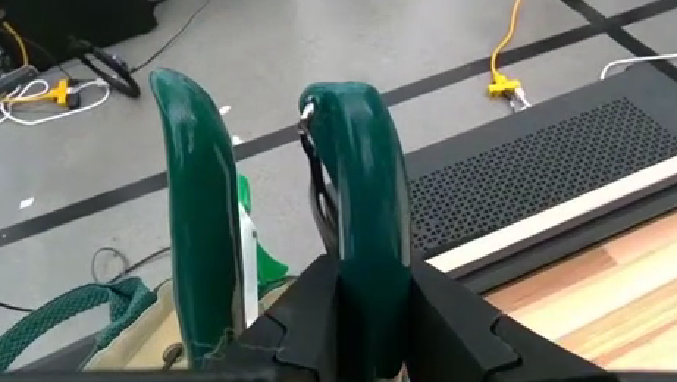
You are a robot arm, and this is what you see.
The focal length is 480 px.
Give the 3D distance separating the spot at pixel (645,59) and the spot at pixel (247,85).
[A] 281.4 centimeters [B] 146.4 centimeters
B
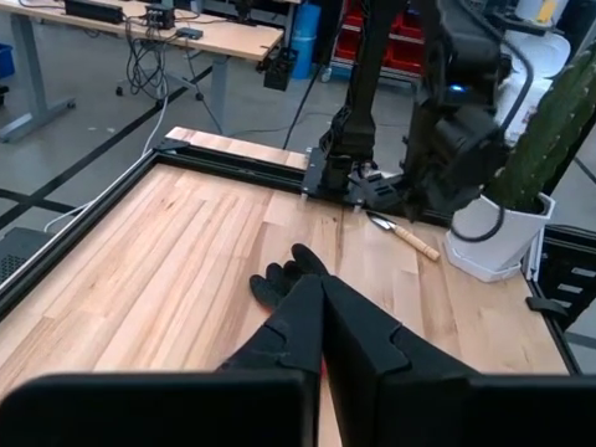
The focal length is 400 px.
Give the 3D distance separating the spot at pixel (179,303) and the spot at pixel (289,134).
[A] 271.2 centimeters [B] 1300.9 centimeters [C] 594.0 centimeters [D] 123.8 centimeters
A
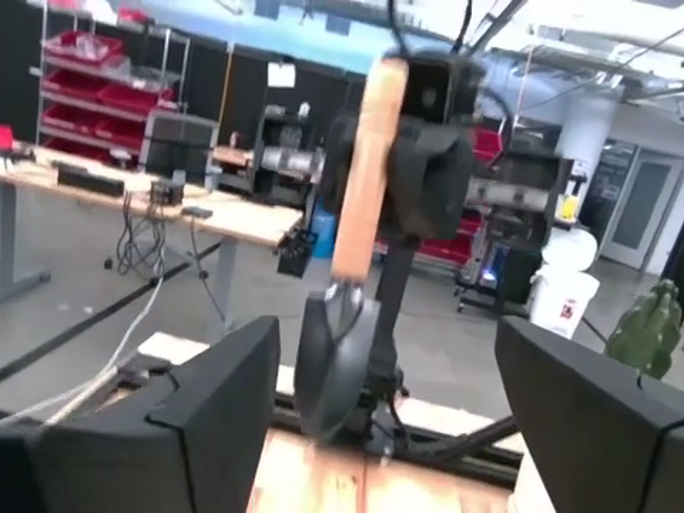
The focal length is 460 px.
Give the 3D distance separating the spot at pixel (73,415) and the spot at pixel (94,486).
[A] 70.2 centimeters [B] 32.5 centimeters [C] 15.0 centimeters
A
